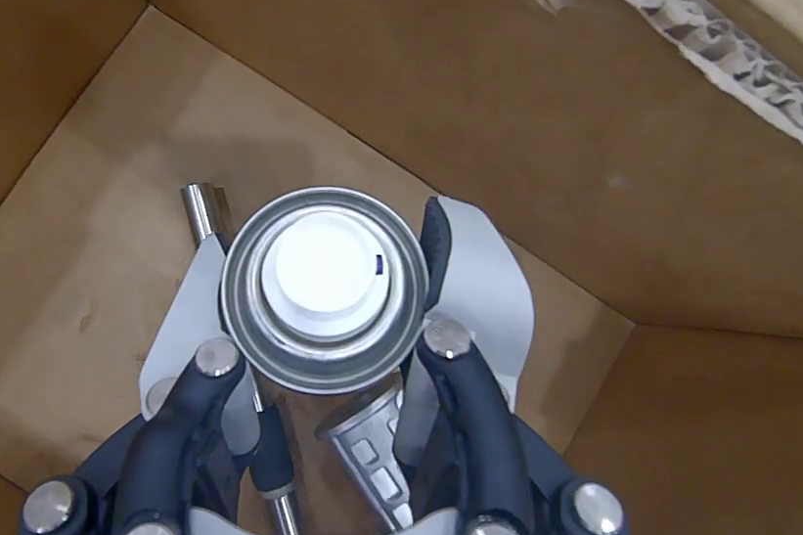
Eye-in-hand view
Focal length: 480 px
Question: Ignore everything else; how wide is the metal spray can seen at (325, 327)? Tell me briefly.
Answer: 0.044 meters wide.

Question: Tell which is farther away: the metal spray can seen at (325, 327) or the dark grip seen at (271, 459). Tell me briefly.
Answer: The dark grip.

